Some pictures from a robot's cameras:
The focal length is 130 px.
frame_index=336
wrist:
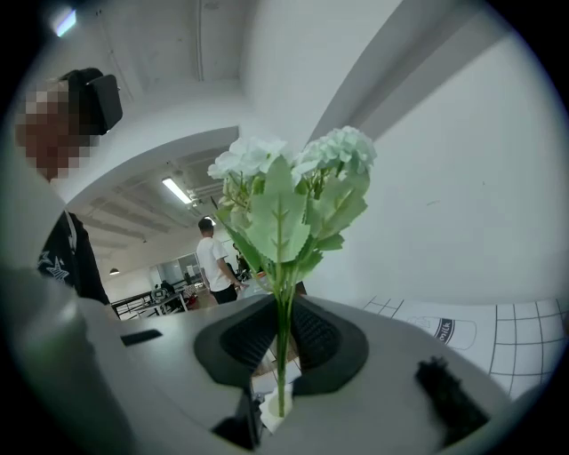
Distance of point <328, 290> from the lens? 0.757 m
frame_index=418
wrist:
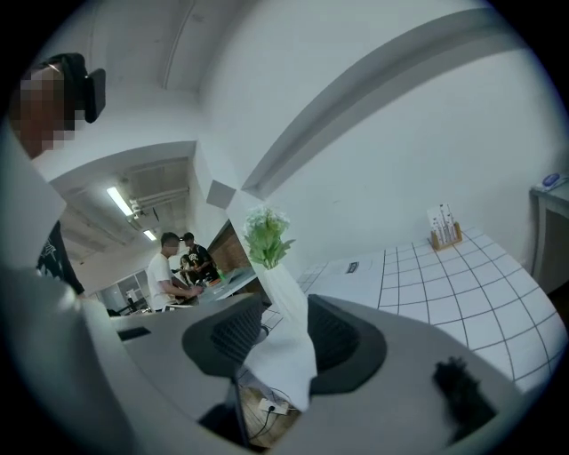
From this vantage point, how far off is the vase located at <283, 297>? 0.274 m
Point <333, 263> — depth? 0.667 m
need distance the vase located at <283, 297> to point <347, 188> 0.601 m
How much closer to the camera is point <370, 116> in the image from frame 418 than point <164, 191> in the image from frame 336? 2.076 m
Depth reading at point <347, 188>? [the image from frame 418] 0.643 m
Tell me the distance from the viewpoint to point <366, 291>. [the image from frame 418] 0.353 m
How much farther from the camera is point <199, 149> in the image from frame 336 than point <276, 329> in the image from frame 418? 0.678 m
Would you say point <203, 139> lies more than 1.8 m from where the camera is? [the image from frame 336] No
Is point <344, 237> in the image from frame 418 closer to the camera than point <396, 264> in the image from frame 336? No
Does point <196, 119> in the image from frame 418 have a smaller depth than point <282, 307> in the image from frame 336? No
